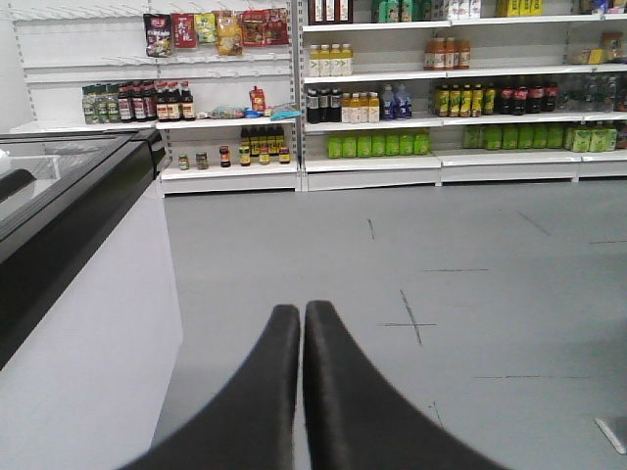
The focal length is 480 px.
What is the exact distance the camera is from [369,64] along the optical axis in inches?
129.73

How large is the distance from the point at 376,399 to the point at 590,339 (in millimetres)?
1863

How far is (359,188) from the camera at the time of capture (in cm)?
318.2

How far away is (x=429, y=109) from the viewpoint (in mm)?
3391

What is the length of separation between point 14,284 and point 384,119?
292.5 centimetres

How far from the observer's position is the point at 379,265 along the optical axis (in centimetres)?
216.9

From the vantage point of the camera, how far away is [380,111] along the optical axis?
320.3cm

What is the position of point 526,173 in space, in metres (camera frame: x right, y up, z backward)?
(1.466, 0.265, -3.176)

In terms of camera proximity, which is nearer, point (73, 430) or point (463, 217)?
point (73, 430)

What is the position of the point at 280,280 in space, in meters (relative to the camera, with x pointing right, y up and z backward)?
(-0.089, -0.284, -2.070)

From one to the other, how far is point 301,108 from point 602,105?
77.02 inches

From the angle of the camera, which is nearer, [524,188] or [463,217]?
[463,217]

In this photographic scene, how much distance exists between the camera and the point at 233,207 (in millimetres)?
2940

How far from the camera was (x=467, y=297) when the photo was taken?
1.90 meters

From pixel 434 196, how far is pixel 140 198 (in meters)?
2.39

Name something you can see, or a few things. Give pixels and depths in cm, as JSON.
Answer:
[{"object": "bottles", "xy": [326, 61], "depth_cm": 299.1}, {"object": "hanging packets", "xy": [206, 30], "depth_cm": 314.8}]

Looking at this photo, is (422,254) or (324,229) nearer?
(422,254)

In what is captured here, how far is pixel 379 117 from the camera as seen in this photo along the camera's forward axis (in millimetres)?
3201
